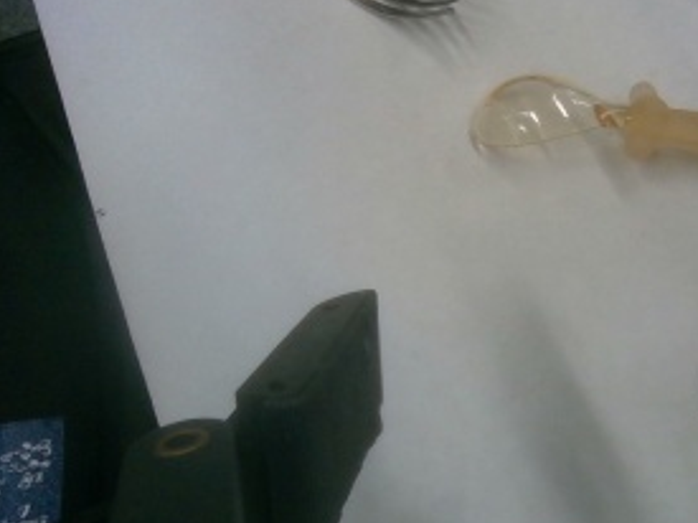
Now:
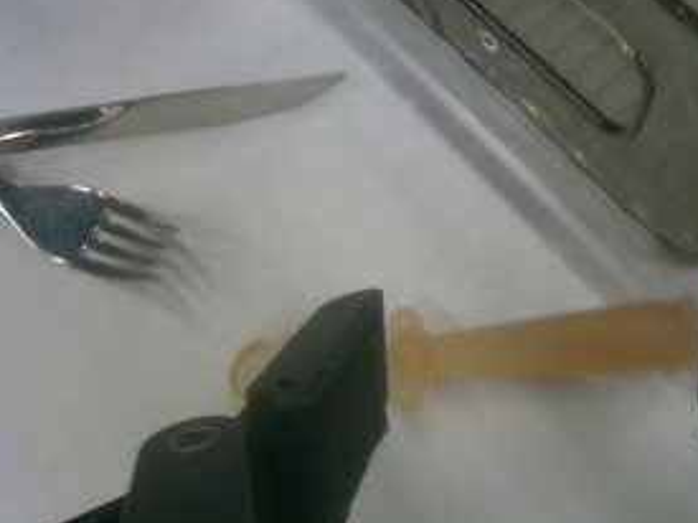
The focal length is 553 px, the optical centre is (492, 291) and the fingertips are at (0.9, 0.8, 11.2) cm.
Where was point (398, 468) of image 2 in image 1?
[603, 216]
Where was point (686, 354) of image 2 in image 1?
out of view
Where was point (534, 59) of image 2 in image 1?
out of view
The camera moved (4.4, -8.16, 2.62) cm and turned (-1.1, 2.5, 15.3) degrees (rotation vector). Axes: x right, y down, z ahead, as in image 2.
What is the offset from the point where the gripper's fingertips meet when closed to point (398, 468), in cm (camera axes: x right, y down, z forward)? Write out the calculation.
Match in image 1: (603, 216)
Lens distortion: small
With the camera's turn undone = (603, 216) rotated by (1.1, -2.5, -15.3) degrees = (554, 182)
Disparity in y = 182 − 468 = -286 px
Pixels from centre = 182 − 291 = -109 px
Depth = (focal length × move down − pixels from centre × move ahead) / disparity = (553 × (-8.16) − (-109) × 2.62) / (-286) = (-4512.48 − (-285.58)) / (-286) = -4226.9 / (-286) = 14.8 cm
Right of the camera = (x − centre x) × depth / focal length = (398 − 492) × 14.8 / 553 = -2.5 cm
Down from the camera = (y − centre y) × depth / focal length = (468 − 291) × 14.8 / 553 = 4.7 cm
From the fingertips = (right, down, depth) − fingertips = (-2.5, 4.7, 14.8) − (0.9, 0.8, 11.2) = (-3.4, 3.9, 3.6) cm
Between the fingers? no
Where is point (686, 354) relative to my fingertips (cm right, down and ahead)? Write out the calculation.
Match in image 1: out of view, so can't triangulate
Depth ≈ 14.1 cm
Right of the camera = (x − centre x) × depth / focal length = (686 − 492) × 14.1 / 553 = 4.9 cm
Down from the camera = (y − centre y) × depth / focal length = (354 − 291) × 14.1 / 553 = 1.6 cm
From the fingertips = (right, down, depth) − fingertips = (4.9, 1.6, 14.1) − (0.9, 0.8, 11.2) = (4.0, 0.8, 2.9) cm
Between the fingers? no
